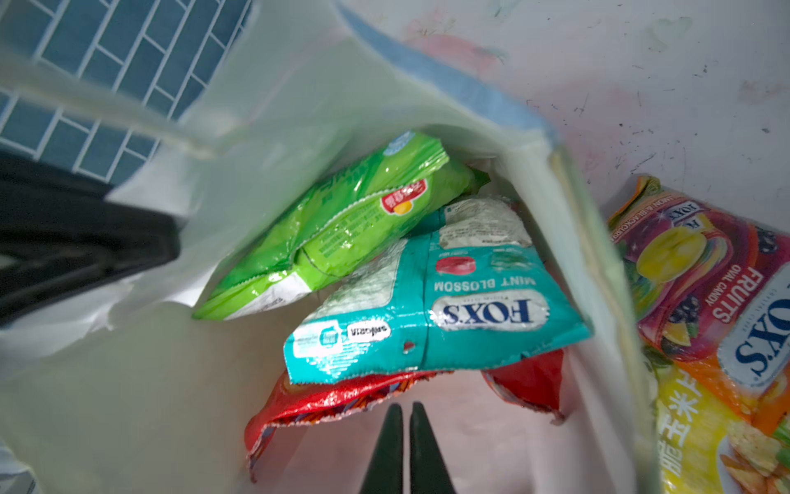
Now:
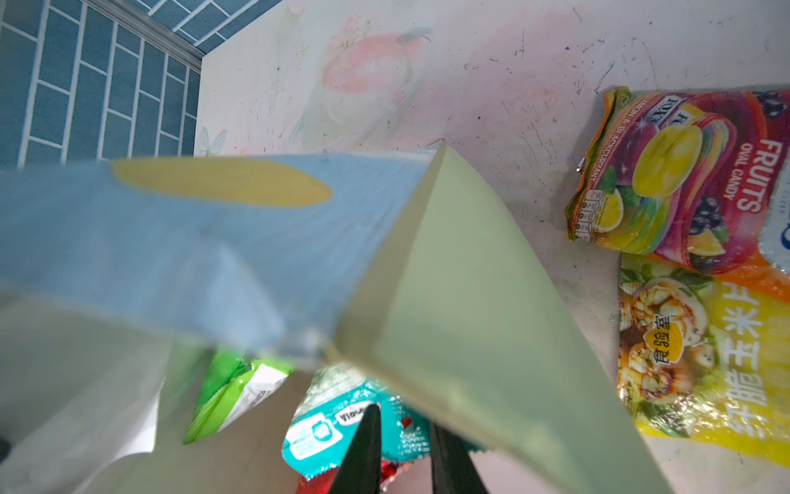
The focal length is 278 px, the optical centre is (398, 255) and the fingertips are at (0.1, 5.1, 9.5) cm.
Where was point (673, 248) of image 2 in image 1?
[651, 327]
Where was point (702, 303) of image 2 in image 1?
[658, 380]
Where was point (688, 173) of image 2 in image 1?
[684, 271]
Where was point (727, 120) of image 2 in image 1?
[729, 240]
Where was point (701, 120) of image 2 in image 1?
[709, 232]
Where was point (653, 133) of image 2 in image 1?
[668, 227]
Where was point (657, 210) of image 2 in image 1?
[649, 292]
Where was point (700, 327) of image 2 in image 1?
[650, 398]
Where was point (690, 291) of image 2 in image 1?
[651, 367]
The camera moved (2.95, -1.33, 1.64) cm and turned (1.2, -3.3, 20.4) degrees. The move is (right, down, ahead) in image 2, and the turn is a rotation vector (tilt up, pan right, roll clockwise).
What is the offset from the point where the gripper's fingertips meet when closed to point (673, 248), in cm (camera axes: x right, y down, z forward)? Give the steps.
Match in image 1: (651, 327)
Lens distortion: small, but non-square pixels can throw off triangulation
Depth by eye: about 18.8 cm
Right of the camera = (x - centre x) * depth / focal length = (673 - 398) * 18.8 / 278 = 18.6 cm
Down from the camera = (y - centre y) * depth / focal length = (248 - 255) * 18.8 / 278 = -0.5 cm
From the fingertips = (right, down, depth) - fingertips = (18.6, -0.5, 18.8) - (0.1, 5.1, 9.5) = (18.5, -5.6, 9.3) cm
If I closed now, would that point be between the fingertips? no
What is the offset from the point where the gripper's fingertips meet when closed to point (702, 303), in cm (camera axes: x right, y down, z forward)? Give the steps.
Match in image 1: (658, 380)
Lens distortion: small, but non-square pixels can throw off triangulation
Depth by eye: about 18.4 cm
Right of the camera: about 20.3 cm
Down from the camera: about 2.9 cm
From the fingertips = (right, down, depth) - fingertips = (20.3, 2.9, 18.4) - (0.1, 5.1, 9.5) = (20.2, -2.2, 8.9) cm
If I closed now, would that point be between the fingertips? no
